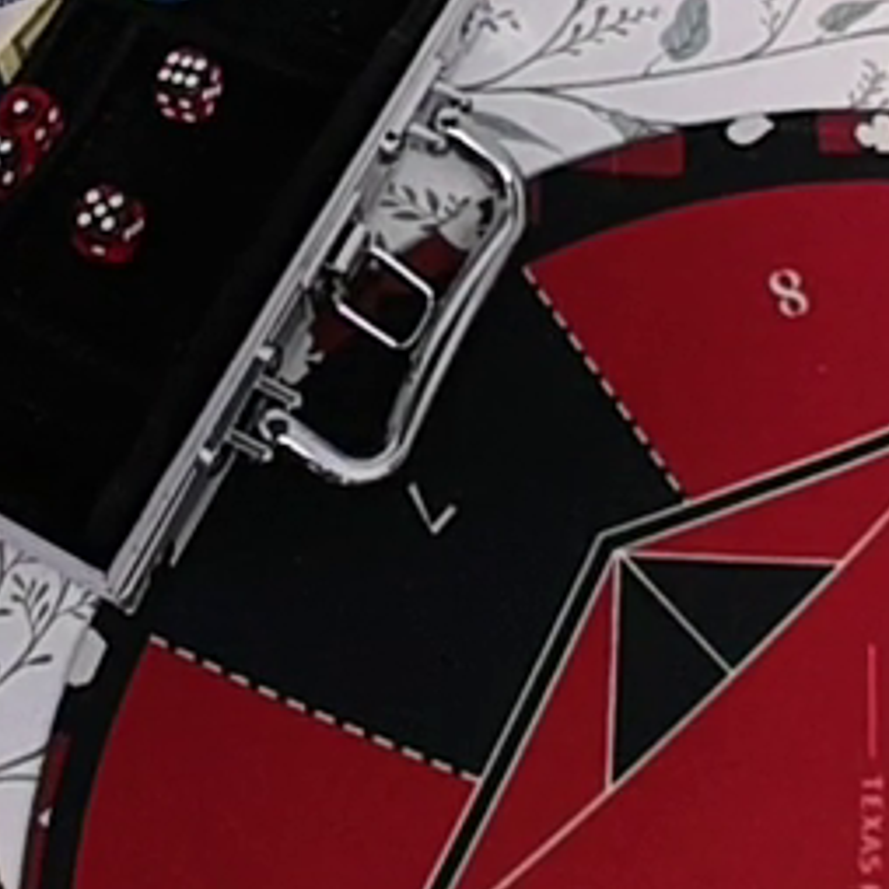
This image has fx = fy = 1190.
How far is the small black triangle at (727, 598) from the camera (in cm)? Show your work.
True size ≈ 2.5 cm
Endpoints: (725, 659), (729, 561)
Apparent size = √((729 − 725)² + (659 − 561)²) = 98 px
Depth = focal length × true size / apparent size = 1190 × 2.5 / 98 = 30.4 cm
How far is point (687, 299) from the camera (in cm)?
32.4
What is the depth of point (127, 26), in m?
0.341
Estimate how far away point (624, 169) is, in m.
0.340
